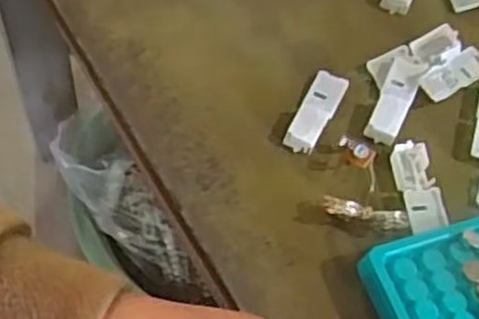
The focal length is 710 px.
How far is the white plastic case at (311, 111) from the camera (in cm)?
40.7
